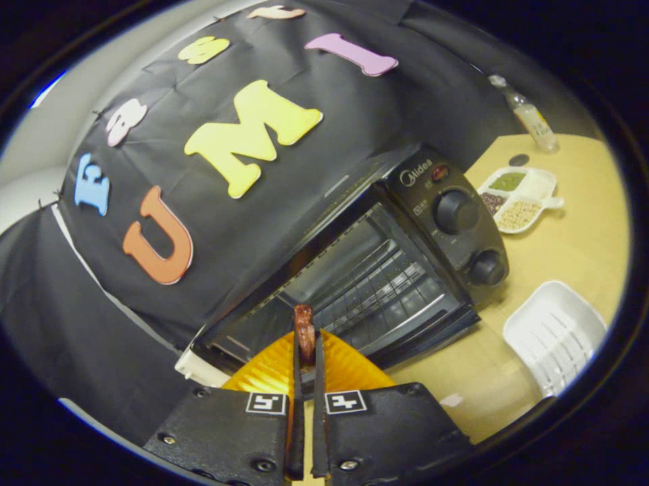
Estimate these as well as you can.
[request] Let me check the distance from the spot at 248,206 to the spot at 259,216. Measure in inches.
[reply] 1.7 in.
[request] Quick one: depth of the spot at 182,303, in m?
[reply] 0.575 m.
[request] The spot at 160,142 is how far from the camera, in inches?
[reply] 18.4 in.
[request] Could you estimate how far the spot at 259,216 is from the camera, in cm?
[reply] 53.6 cm.
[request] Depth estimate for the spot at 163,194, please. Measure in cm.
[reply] 50.9 cm.
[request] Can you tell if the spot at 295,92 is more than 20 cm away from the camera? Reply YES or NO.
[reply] YES.
